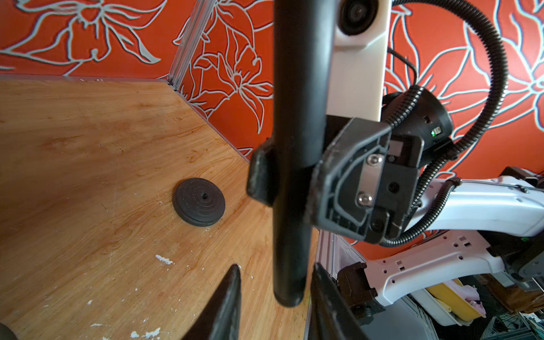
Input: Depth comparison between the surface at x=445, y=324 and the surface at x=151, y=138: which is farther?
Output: surface at x=445, y=324
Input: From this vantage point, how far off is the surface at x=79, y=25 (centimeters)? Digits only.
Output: 40.2
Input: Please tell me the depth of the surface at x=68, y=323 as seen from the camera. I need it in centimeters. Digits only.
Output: 21.4
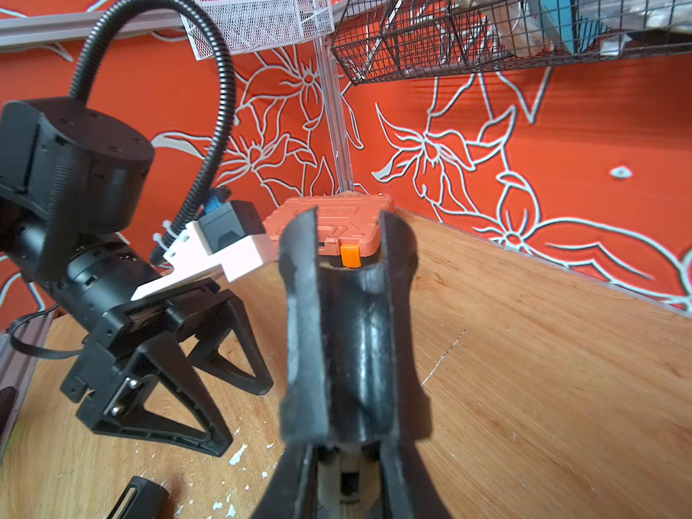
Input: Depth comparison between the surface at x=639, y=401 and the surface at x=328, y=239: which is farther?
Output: surface at x=328, y=239
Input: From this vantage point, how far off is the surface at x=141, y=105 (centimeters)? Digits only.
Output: 57.8
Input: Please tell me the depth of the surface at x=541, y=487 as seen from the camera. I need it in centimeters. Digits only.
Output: 23.8
